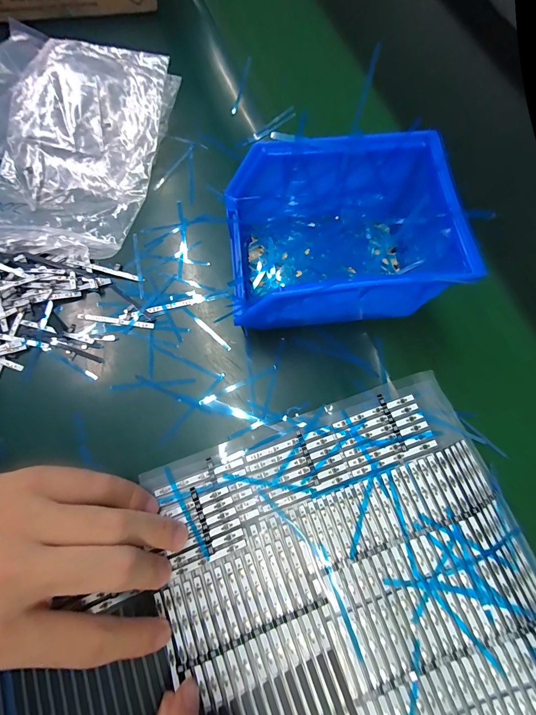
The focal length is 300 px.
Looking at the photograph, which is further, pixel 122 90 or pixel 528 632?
pixel 122 90

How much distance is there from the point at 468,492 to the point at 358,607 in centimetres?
9.9

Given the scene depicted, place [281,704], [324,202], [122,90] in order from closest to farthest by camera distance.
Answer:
[281,704] < [324,202] < [122,90]

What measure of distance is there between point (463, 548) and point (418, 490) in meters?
0.040

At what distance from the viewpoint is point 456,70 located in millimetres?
741

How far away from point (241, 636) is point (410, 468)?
0.142m

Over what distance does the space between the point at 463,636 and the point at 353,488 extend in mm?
97

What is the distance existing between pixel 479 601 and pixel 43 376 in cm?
32.0

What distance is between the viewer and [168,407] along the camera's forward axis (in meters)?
0.216

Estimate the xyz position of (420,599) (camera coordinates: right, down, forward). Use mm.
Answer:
(91, 144, 181)

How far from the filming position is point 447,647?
0.174 meters

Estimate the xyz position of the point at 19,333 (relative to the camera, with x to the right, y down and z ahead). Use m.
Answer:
(-0.187, -0.018, 0.228)

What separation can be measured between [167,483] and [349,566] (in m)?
0.126

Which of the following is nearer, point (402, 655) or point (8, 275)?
point (402, 655)

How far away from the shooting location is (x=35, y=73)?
0.872 ft

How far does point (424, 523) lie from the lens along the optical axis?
7.53 inches

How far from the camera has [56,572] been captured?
0.134 m

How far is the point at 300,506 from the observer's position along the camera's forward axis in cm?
19.7

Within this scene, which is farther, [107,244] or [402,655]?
[107,244]

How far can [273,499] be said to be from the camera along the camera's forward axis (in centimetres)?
19.8

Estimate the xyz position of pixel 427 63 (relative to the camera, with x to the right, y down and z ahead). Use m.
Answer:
(0.397, -0.732, 0.754)

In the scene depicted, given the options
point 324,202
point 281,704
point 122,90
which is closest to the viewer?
point 281,704

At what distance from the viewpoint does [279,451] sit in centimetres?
20.6
